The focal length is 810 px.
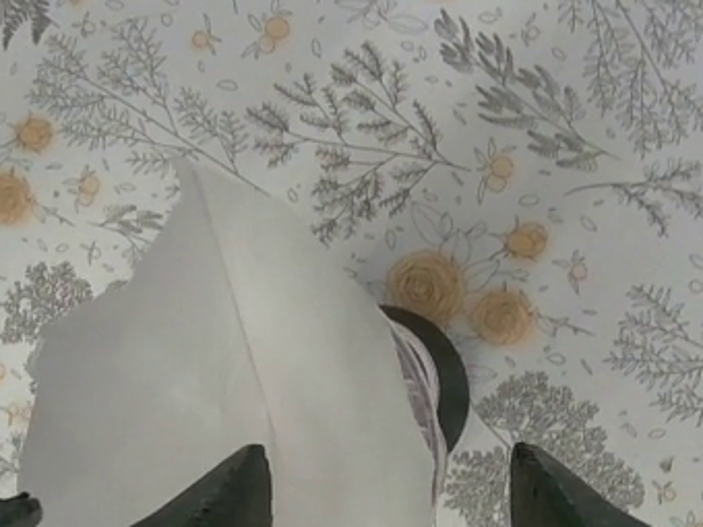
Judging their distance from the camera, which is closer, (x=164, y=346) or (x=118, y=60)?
(x=164, y=346)

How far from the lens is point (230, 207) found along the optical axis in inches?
7.06

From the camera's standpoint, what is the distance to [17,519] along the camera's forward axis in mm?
143

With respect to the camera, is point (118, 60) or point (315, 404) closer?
point (315, 404)

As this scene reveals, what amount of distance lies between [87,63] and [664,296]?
0.327 metres

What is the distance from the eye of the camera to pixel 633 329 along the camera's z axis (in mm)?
383

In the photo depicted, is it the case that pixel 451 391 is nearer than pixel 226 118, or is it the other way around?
pixel 451 391

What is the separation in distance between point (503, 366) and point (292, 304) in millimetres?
238

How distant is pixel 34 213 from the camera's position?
460mm

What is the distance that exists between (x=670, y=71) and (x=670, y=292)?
106 millimetres

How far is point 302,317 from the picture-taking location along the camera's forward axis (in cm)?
17.7

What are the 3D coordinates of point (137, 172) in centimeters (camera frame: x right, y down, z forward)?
(-11.4, -4.7, 44.8)

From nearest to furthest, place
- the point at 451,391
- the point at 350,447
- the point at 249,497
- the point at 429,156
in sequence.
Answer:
the point at 249,497
the point at 350,447
the point at 451,391
the point at 429,156

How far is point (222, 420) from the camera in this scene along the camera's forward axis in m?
0.180

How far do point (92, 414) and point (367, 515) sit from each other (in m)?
0.065

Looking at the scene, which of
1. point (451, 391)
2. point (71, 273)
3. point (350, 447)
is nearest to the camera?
point (350, 447)

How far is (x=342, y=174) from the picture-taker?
42.3 cm

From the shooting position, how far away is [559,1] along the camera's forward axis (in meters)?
0.408

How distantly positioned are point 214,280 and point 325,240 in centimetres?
24.3

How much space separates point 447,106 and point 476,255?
0.076 m

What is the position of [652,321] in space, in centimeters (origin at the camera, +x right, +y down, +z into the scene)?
(14.4, 2.8, 38.1)

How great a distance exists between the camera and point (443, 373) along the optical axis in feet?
1.271

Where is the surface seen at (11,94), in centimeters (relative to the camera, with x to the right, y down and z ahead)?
(-18.8, -9.2, 47.0)
